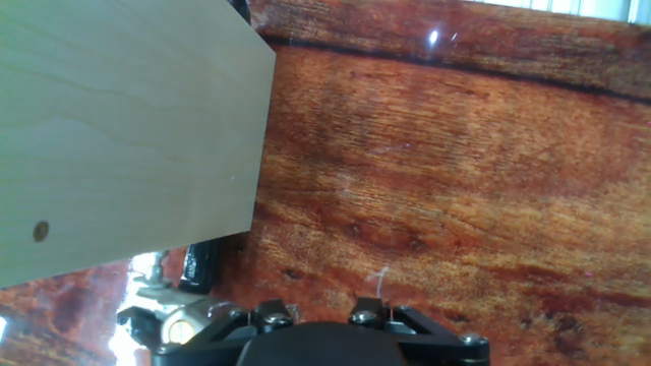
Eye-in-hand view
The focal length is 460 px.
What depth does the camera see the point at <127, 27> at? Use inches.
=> 8.5
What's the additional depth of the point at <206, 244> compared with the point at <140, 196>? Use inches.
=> 6.1
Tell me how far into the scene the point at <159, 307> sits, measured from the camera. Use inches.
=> 11.6
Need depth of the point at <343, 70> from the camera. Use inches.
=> 16.7
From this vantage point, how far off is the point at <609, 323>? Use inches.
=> 14.9
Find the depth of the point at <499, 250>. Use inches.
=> 15.5
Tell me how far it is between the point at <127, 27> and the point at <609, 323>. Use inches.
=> 16.1
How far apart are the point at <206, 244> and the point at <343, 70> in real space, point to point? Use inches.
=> 7.8
